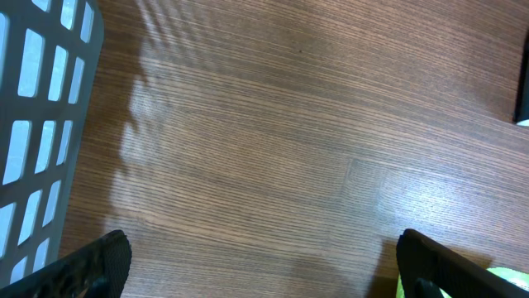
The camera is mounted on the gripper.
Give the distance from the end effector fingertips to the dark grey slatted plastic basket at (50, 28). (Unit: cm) 15.0 centimetres
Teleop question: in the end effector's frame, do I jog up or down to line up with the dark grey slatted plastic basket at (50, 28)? up
